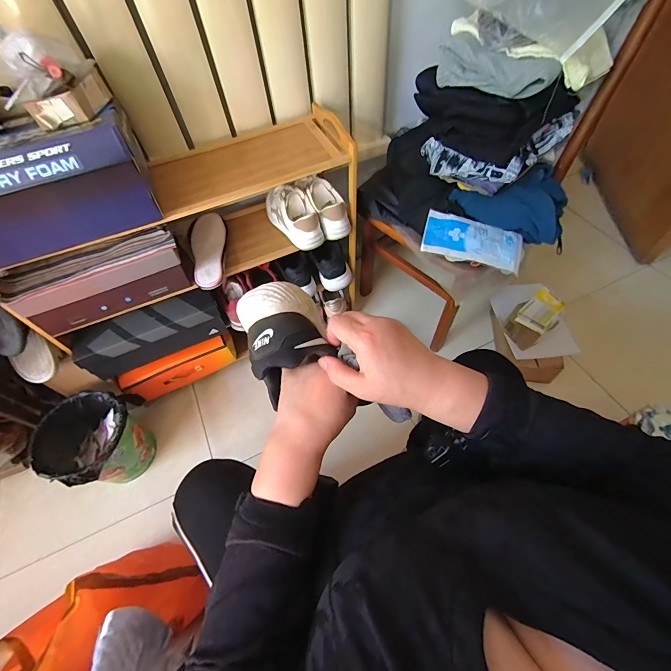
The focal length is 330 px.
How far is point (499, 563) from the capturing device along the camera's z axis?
221mm

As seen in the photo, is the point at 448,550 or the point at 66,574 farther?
the point at 66,574

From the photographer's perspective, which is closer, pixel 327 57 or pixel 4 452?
pixel 327 57

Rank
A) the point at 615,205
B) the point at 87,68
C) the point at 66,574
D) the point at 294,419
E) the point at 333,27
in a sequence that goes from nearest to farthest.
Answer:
the point at 294,419 < the point at 87,68 < the point at 333,27 < the point at 66,574 < the point at 615,205

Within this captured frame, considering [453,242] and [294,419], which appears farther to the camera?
[453,242]

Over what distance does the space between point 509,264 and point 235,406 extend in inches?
34.21

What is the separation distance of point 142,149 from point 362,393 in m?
0.81

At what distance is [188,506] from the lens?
0.51 meters

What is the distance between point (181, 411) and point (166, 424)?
0.06 meters

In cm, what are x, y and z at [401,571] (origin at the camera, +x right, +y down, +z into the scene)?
(4.6, 16.4, 23.3)

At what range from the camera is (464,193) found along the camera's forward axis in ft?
2.67

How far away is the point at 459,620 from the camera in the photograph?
7.60 inches

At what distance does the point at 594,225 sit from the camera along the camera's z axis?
4.831ft

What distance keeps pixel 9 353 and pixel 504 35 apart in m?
1.19

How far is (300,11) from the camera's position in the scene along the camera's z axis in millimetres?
710

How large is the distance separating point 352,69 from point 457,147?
0.35 metres

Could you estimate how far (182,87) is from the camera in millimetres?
724

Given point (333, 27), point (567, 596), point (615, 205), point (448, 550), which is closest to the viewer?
point (567, 596)

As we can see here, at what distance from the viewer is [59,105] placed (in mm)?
529

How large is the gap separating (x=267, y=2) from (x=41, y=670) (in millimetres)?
1239

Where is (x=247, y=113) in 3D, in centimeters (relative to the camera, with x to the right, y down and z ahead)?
(-21.4, -54.2, 81.5)

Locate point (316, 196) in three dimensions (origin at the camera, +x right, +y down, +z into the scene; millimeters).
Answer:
(-50, -360, 863)

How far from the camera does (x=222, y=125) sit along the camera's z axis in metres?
0.81
